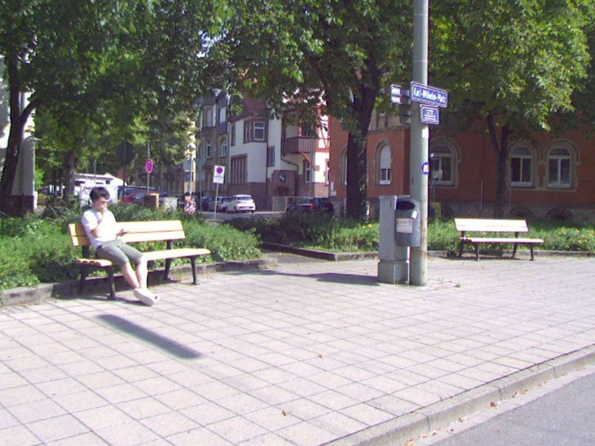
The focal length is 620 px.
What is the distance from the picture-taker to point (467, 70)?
62.4ft

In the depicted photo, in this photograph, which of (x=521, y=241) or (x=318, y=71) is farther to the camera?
(x=318, y=71)

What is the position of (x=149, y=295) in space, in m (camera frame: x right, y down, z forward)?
(-1.67, 0.79, 6.94)

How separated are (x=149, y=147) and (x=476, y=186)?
81.6 feet

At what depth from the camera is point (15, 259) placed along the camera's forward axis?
711cm

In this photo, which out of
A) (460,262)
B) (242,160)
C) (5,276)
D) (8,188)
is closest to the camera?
(5,276)

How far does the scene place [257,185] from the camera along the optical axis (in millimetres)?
59333

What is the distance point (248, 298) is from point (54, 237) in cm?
281

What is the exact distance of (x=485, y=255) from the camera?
14.3 metres

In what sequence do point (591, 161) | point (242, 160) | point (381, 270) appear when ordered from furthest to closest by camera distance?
point (242, 160)
point (591, 161)
point (381, 270)

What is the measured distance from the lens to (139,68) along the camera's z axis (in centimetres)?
1323

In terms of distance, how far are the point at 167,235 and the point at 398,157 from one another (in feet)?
94.2

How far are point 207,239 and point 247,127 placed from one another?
169 ft

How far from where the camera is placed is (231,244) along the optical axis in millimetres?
10788

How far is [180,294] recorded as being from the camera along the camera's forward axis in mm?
7555

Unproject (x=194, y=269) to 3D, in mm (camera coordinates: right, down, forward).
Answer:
(-1569, 687, 9379)

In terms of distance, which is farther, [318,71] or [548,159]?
[548,159]

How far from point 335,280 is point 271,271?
1.10 meters

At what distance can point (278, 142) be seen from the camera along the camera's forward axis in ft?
188

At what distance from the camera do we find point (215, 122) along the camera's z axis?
69.1 m

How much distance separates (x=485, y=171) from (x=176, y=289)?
1214 inches

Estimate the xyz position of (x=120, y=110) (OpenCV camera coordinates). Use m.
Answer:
(-7.70, -4.69, 26.39)
